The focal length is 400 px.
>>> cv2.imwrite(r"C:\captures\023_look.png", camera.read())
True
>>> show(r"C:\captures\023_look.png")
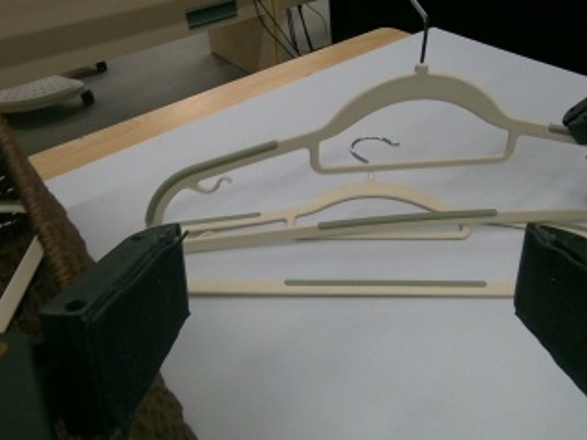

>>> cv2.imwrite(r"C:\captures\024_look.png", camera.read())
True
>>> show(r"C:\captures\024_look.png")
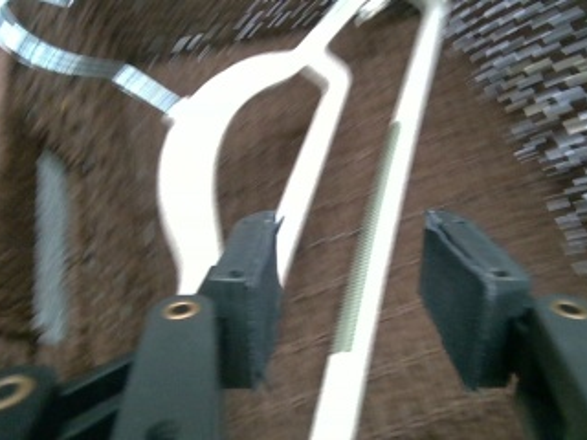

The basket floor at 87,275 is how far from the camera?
17.8 cm.
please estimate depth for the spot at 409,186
25.1 cm.
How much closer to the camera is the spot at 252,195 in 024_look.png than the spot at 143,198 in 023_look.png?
12.4 cm.
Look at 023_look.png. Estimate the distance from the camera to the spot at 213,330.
27.6 cm.
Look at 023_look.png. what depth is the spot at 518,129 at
30.0 cm.
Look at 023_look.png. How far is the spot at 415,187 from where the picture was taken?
37.3 cm.
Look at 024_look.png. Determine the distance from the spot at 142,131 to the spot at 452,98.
21.9 cm.
